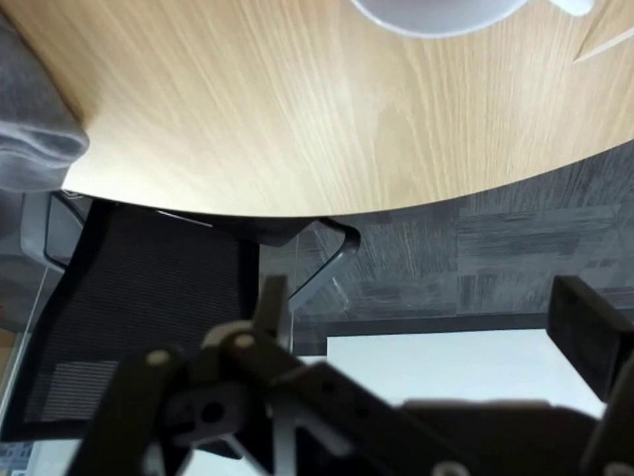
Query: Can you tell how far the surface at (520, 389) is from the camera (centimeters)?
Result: Approx. 271.3 cm
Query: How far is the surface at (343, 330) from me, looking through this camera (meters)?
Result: Approx. 3.055 m
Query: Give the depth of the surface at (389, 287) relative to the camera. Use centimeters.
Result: Approx. 255.4 cm
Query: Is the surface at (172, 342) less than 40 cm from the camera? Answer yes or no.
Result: No
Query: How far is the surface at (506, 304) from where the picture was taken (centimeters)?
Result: Approx. 271.9 cm
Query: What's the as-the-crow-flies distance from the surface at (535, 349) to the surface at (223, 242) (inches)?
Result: Approx. 92.6 in
